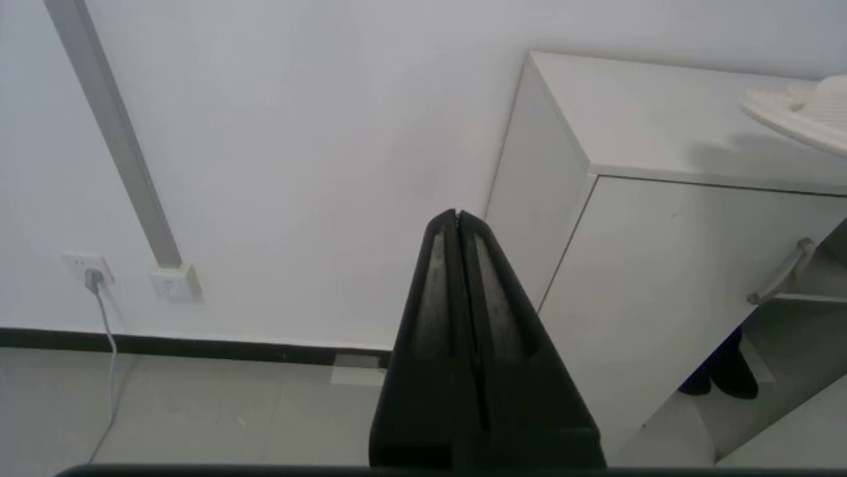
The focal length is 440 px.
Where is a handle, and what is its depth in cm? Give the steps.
Position in the image: (796, 264)
Edges: (756, 303), (814, 243)
Size in pixels = √((814 - 756)² + (303 - 243)²) = 83 px
True size ≈ 7.4 cm
Distance from the camera = focal length · true size / size in pixels = 440 · 7.4 / 83 = 39.2 cm
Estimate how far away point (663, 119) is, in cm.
37.8
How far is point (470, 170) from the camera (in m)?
0.632
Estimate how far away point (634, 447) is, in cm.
78.2
